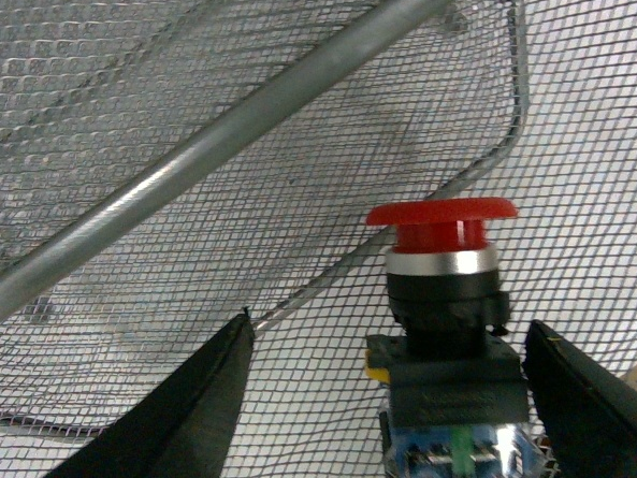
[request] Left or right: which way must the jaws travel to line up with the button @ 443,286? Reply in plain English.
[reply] Pretty sure it's right.
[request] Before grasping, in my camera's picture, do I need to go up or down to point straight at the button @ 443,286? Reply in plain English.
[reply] Up, in the camera frame.
